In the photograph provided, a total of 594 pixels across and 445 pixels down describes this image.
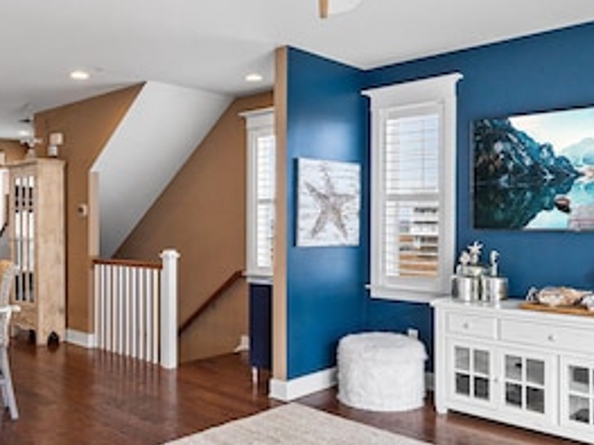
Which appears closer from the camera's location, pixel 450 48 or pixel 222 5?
pixel 222 5

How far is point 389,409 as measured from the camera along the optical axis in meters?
4.35

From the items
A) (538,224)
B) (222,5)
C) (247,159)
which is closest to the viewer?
(222,5)

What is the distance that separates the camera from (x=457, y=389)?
4.25m

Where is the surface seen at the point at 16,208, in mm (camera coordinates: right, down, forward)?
(-3264, -159, 6697)

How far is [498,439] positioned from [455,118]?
7.58 feet

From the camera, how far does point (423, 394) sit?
15.3 feet

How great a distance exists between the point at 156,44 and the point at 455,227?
2.65m

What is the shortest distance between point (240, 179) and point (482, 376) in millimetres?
3326

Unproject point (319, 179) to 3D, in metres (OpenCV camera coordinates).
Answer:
(0.15, -0.33, 4.73)

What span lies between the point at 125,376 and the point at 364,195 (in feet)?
8.37

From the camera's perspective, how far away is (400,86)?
4998mm

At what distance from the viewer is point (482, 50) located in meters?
4.65

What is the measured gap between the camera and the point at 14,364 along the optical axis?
208 inches

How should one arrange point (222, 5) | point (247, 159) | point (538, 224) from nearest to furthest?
point (222, 5), point (538, 224), point (247, 159)

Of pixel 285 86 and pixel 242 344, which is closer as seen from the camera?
pixel 285 86

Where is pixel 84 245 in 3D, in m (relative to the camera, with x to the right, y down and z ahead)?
(-2.30, 0.24, 6.28)

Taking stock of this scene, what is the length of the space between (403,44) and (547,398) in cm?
260

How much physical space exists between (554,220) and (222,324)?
3.73 meters

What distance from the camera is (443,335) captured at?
14.2 feet

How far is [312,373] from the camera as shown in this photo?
4743 mm

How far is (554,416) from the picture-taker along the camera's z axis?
12.6ft

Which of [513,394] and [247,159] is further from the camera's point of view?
[247,159]
